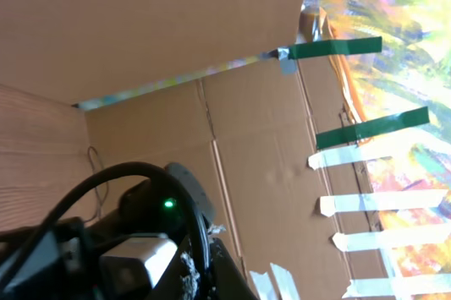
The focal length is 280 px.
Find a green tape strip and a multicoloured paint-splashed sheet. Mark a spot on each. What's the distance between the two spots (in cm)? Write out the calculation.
Green tape strip: at (388, 123), depth ≈ 79.8 cm
Multicoloured paint-splashed sheet: at (420, 74), depth ≈ 78.7 cm
Offset in the image plane ≈ 16.6 cm
Depth offset = 79.8 - 78.7 = 1.1 cm
Total distance = √(offset in the image plane² + depth offset²) = √(16.6² + 1.1²) = 16.6 cm
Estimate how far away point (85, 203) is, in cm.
88.1
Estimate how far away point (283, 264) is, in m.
0.838
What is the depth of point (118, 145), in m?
0.963
